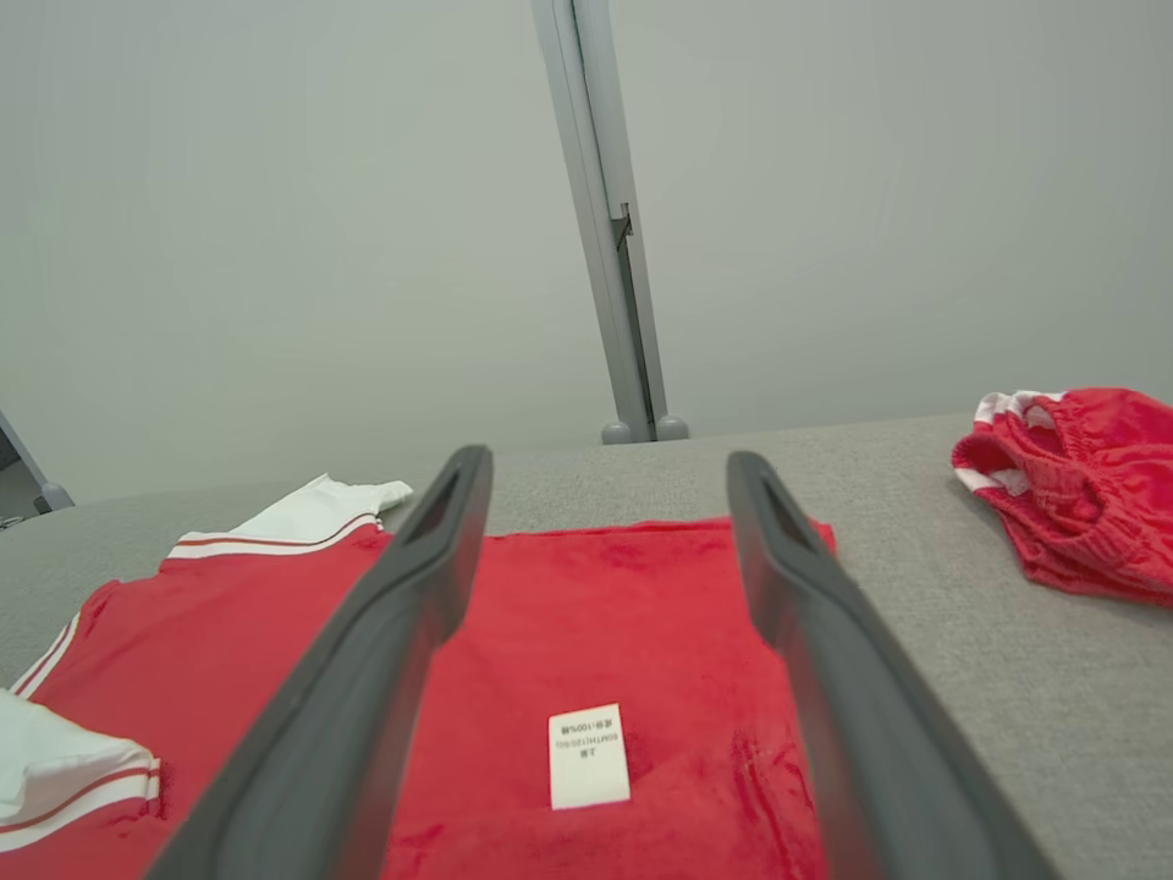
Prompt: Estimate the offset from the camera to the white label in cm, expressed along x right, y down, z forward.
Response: -0.9, 11.3, 19.5

